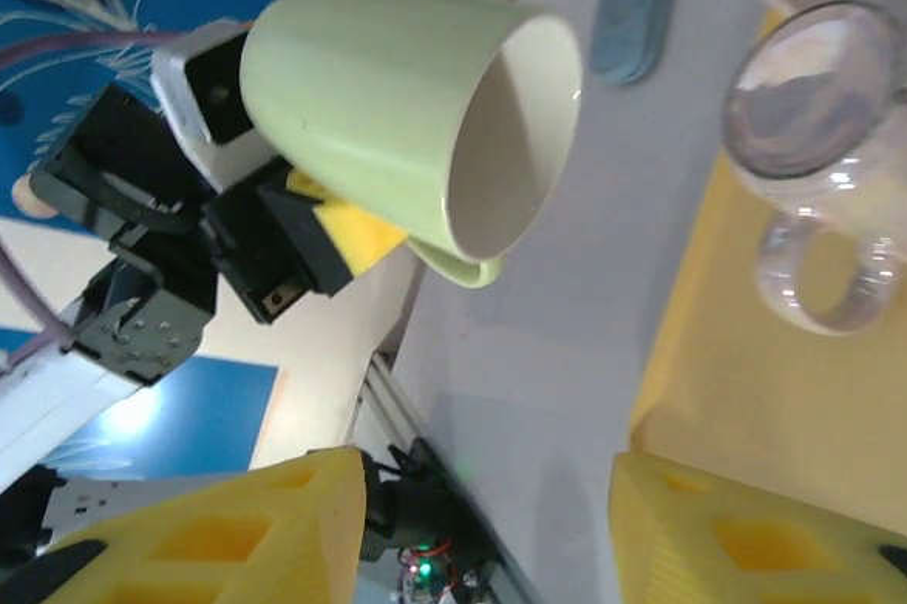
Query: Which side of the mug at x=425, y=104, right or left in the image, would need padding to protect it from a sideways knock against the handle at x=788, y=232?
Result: Right.
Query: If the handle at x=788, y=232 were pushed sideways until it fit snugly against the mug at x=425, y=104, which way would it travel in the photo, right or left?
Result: Left.
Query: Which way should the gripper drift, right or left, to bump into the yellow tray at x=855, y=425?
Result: Right.
